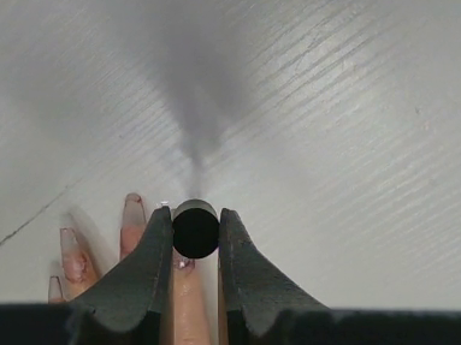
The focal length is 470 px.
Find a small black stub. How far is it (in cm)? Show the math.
Position in the image: (195, 226)
Edges: (195, 208), (195, 259)
Size in pixels = 259 - 208 = 51 px
Actual size ≈ 1.6 cm
Distance = focal length · actual size / size in pixels = 470 · 1.6 / 51 = 14.7 cm
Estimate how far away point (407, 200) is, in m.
0.184
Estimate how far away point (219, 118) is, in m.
0.168
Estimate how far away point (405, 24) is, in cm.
14.9
